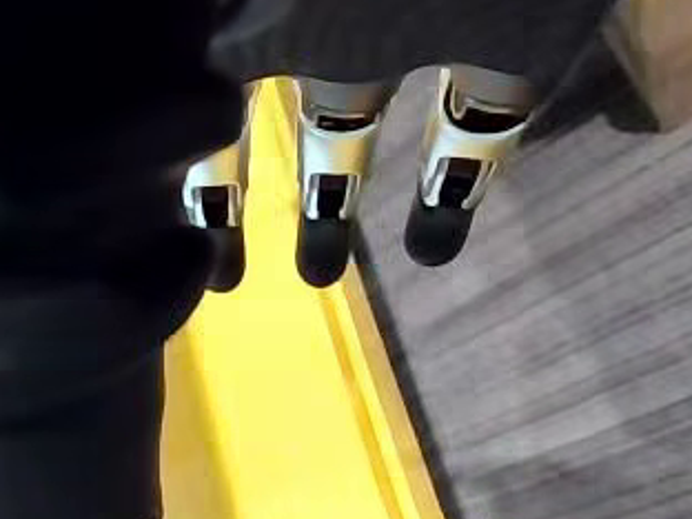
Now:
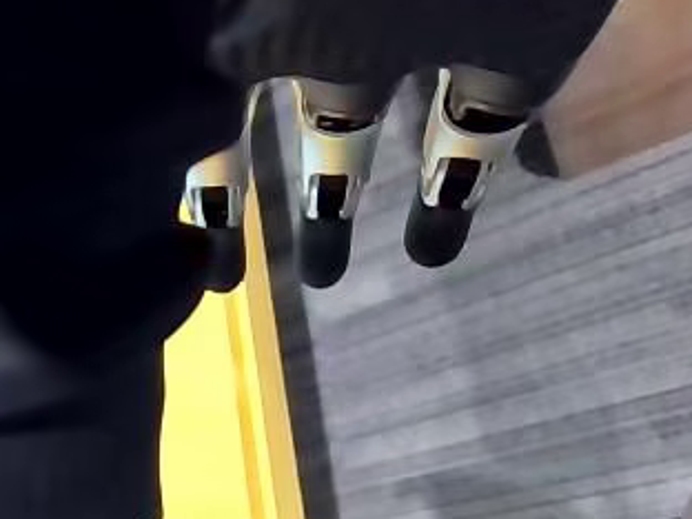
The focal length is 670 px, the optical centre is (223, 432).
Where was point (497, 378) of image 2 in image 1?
[629, 356]
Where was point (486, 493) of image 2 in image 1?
[638, 483]
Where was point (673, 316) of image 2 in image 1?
out of view
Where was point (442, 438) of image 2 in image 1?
[574, 430]
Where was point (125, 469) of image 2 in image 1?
on the gripper
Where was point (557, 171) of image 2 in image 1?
[657, 125]
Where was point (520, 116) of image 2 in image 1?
on the gripper
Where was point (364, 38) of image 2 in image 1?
on the gripper
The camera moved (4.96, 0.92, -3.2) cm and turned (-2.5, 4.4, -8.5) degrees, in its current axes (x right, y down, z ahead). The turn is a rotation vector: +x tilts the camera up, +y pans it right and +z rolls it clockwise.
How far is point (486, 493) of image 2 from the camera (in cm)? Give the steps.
Same point in image 1: (638, 483)
Lens distortion: small
Without the rotation = (638, 483) rotated by (2.5, -4.4, 8.5) degrees = (559, 506)
Parallax in x = 559 − 486 = 73 px
Pixels from centre = 559 − 223 = 336 px
Depth = (focal length × move right − pixels from centre × move ahead) ÷ parallax = (670 × 4.96 − 336 × (-3.2)) ÷ 73 = (3323.2 − (-1075.2)) ÷ 73 = 4398.4 ÷ 73 = 60.3 cm
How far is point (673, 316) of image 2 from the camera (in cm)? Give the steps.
Same point in image 1: out of view, so can't triangulate
Depth by eye ≈ 54.1 cm
